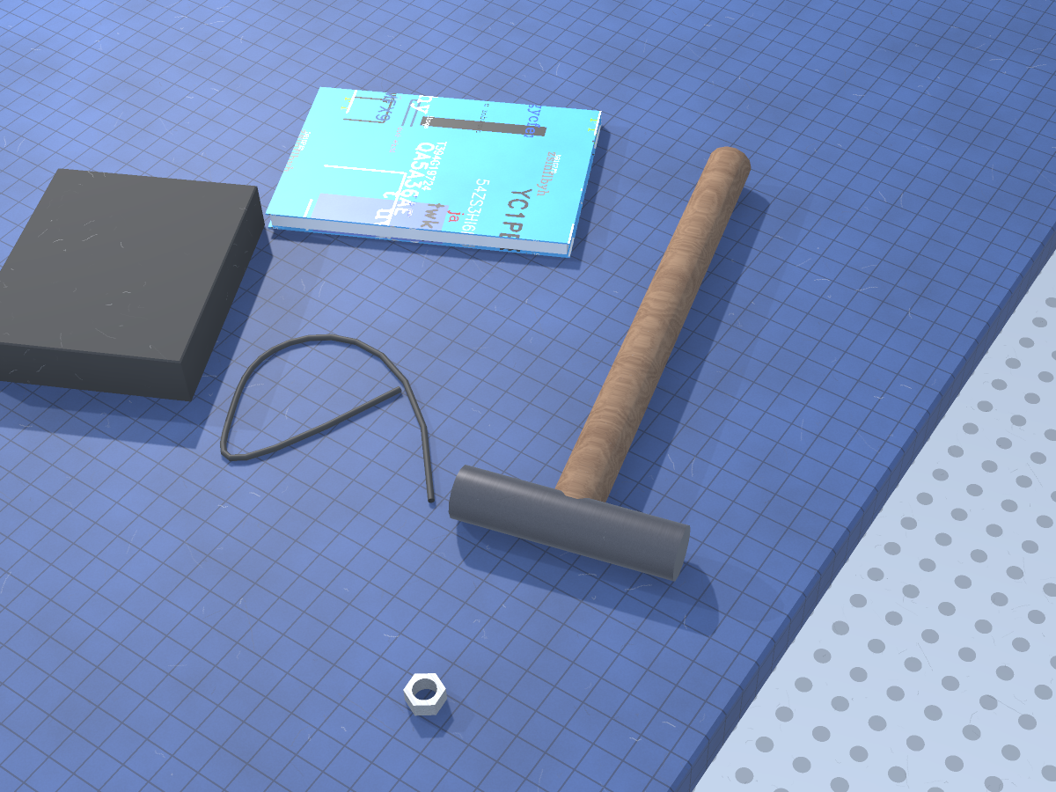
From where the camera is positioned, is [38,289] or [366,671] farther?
[38,289]

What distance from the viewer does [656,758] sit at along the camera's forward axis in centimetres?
68.6

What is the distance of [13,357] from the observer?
32.66 inches

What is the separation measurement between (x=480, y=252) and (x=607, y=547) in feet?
0.757

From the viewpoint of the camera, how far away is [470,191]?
3.021ft

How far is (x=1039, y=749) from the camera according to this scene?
151.1 centimetres

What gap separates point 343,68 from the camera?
1022 millimetres

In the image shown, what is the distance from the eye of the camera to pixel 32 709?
711mm

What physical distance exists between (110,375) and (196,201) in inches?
4.77

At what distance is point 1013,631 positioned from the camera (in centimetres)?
160.0

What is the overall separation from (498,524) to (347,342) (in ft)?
0.516

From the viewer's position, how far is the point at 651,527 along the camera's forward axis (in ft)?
2.413

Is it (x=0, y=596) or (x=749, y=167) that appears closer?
(x=0, y=596)

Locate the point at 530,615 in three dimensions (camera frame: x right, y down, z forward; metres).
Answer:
(0.001, 0.100, 0.737)

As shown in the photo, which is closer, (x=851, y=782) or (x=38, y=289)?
(x=38, y=289)

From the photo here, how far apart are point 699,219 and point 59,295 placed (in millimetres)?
341

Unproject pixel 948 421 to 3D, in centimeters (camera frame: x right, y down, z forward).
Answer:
(46.3, 2.8, 178.7)

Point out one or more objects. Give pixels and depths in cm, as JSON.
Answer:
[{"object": "book", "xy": [439, 172], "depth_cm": 93.3}, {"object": "nut", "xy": [422, 684], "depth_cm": 70.9}]
